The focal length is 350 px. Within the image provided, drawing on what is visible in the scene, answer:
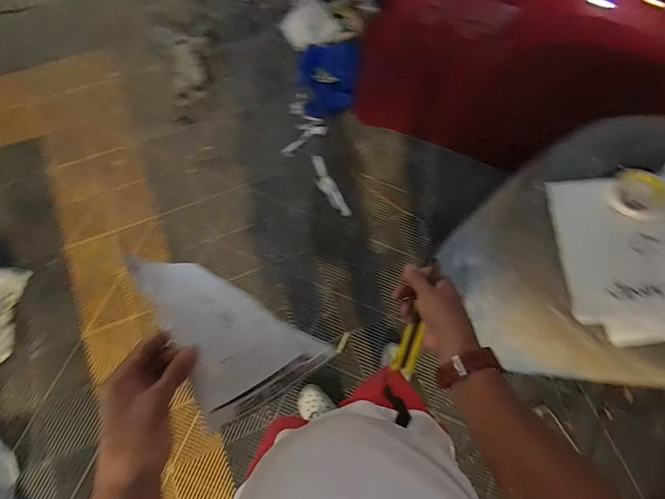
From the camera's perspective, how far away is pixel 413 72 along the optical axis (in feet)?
4.816

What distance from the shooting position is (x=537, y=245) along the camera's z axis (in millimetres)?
711

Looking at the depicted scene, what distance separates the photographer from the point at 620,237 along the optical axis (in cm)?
63.7

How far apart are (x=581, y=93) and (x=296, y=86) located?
1.174 m

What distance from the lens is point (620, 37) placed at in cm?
105.8

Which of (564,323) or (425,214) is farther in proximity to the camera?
(425,214)

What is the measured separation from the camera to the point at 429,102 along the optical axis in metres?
1.464

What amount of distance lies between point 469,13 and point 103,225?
1.709 metres

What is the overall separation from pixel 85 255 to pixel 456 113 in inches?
65.12

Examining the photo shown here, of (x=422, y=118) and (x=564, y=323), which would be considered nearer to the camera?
(x=564, y=323)

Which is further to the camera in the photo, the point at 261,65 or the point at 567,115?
the point at 261,65

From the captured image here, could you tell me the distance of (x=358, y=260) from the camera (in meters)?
1.596

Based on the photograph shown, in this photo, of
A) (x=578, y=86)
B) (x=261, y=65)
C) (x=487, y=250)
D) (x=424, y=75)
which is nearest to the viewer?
(x=487, y=250)

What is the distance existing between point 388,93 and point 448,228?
659mm

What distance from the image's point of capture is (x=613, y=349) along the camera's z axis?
0.631 m

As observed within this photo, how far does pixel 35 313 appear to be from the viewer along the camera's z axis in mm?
1391

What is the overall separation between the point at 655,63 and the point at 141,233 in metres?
1.931

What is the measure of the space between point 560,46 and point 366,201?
87.9 centimetres

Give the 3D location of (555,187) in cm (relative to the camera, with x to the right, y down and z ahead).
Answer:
(43.6, -12.1, 67.7)

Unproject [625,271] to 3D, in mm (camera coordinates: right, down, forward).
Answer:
(531, 40, 630)

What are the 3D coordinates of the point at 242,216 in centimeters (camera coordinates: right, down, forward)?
(-39.9, -14.5, 153.1)

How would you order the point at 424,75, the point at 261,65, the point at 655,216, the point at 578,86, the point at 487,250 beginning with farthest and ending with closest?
the point at 261,65 > the point at 424,75 > the point at 578,86 > the point at 487,250 > the point at 655,216

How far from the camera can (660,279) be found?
0.617 m
